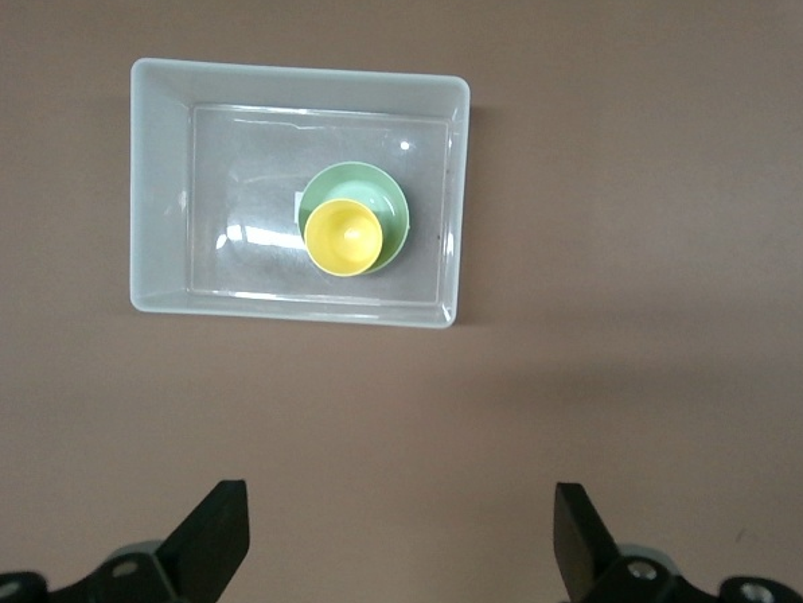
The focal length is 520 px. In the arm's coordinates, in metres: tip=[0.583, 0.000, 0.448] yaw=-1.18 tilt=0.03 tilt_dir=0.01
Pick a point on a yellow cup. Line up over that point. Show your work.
Yellow cup: at (342, 229)
Where the gripper would land: (422, 347)
Gap right in the picture ≈ -0.074 m
Gap up in the picture ≈ 0.128 m
Picture right, in the arm's axes = (cos(yaw), sin(yaw)) = (cos(-1.18), sin(-1.18)) = (0.381, -0.925)
Picture up, in the arm's axes = (-sin(yaw), cos(yaw)) = (0.925, 0.381)
Move = gap right * picture right + gap up * picture up = -0.074 * (0.381, -0.925) + 0.128 * (0.925, 0.381) = (0.090, 0.117) m
New position = tip + move = (0.583, 0.000) + (0.090, 0.117) = (0.673, 0.117) m
Length of the move = sqrt(0.090^2 + 0.117^2) = 0.148 m
Lined up already (within 0.02 m)? 0.148 >= 0.02, so no
